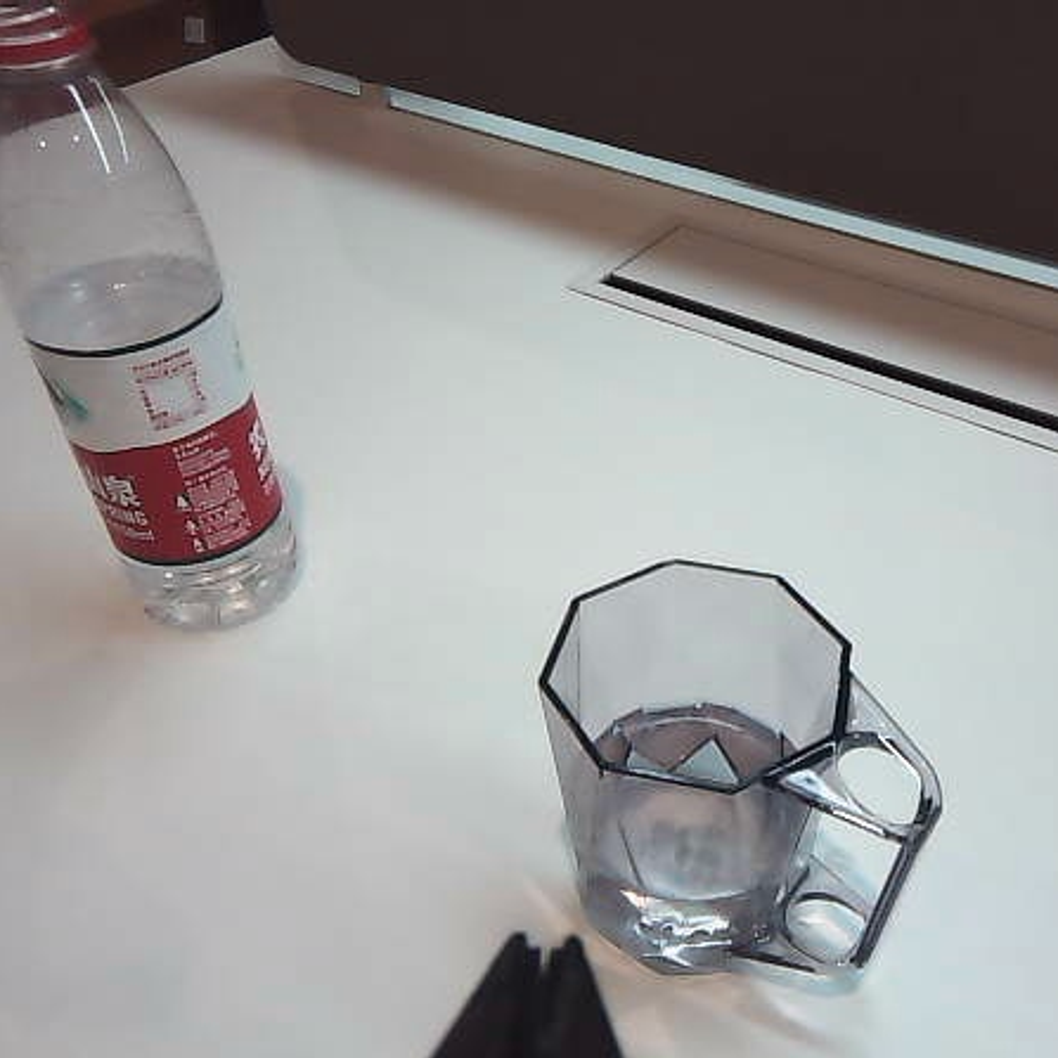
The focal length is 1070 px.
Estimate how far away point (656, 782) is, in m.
0.257
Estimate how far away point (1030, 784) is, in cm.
37.0
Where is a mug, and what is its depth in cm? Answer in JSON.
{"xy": [708, 758], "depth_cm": 32.4}
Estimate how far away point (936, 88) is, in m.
0.583
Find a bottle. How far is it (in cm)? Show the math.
Position in the image: (128, 332)
Edge pixels: (27, 343), (216, 267)
Span in the image = sqrt((216 - 27)^2 + (343 - 267)^2) = 204 px
Real span ≈ 6.2 cm
Depth = focal length * real span / span in the image = 1070 * 6.2 / 204 = 32.5 cm
